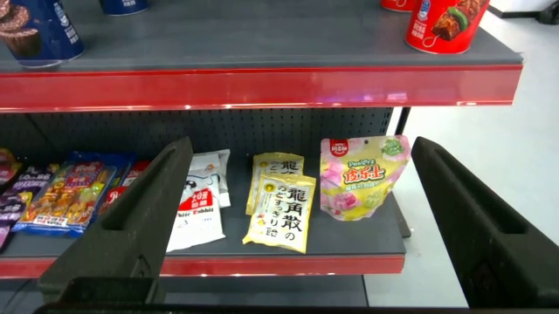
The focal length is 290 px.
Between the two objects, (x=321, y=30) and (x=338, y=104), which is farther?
(x=321, y=30)

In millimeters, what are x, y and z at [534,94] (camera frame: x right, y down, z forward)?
(1653, -403, 1841)

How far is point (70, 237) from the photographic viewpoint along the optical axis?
2.031ft

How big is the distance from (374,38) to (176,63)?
21.7 centimetres

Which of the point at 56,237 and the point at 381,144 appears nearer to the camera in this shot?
the point at 381,144

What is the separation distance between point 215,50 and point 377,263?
519 millimetres

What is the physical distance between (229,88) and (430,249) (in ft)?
3.696

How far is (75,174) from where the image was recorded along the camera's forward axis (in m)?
0.703

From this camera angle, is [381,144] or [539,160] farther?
[539,160]

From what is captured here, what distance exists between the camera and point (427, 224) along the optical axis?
117.6cm

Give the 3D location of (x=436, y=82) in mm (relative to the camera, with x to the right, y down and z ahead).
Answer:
(159, -75, 288)

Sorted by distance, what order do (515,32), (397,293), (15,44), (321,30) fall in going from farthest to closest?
(515,32), (397,293), (321,30), (15,44)

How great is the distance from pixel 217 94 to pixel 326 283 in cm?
84.0

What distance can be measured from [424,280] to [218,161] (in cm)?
87.0

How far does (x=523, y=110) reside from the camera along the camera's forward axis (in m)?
1.735

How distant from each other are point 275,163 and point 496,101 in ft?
1.610

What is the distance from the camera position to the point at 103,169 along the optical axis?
71.6 cm

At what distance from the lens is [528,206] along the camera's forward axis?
127.5 centimetres

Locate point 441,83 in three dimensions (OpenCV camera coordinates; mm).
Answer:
(165, -75, 289)

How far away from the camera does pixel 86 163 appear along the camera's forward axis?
0.728 metres

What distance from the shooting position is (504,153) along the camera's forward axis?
150.3 centimetres

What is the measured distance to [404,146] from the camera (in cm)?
53.7

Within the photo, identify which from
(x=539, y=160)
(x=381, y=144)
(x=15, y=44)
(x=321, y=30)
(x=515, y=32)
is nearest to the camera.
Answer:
(x=15, y=44)
